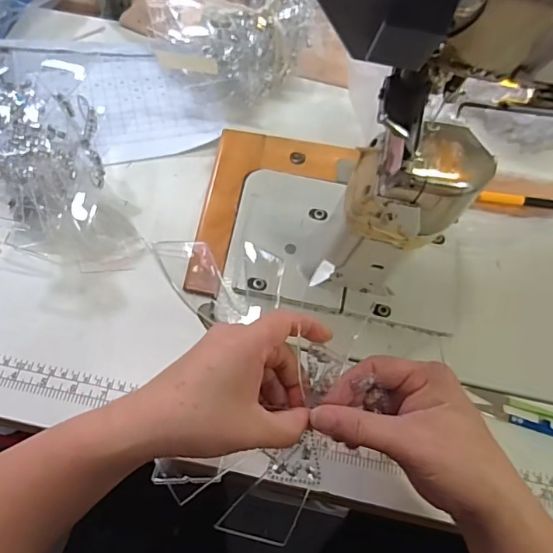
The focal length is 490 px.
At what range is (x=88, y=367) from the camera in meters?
0.398

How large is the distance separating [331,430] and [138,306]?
0.718 feet

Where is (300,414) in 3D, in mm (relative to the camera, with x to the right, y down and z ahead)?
(13, 82, 293)

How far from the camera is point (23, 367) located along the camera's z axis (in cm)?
39.0

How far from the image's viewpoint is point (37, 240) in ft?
1.484

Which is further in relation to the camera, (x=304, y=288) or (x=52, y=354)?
(x=304, y=288)

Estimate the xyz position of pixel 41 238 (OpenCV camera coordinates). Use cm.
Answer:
(-22.9, -3.6, 45.4)

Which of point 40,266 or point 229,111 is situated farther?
point 229,111

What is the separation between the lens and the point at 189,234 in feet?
1.570

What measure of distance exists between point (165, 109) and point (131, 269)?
220mm

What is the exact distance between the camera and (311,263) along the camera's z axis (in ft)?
1.497

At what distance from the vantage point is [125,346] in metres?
0.412

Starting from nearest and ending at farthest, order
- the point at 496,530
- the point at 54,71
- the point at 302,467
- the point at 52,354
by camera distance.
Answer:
the point at 496,530 → the point at 302,467 → the point at 52,354 → the point at 54,71

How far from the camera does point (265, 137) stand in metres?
0.521

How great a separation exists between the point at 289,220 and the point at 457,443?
258 mm

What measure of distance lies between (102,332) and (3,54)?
0.376 metres

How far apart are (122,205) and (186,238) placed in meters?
0.076

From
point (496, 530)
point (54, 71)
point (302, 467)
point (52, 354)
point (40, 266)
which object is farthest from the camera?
point (54, 71)

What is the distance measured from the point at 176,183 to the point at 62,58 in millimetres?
234

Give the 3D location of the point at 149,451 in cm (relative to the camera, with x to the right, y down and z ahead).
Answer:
(-7.0, 9.6, 26.0)

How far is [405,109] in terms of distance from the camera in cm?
27.8

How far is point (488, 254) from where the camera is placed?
1.600ft

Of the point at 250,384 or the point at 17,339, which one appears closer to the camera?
the point at 250,384
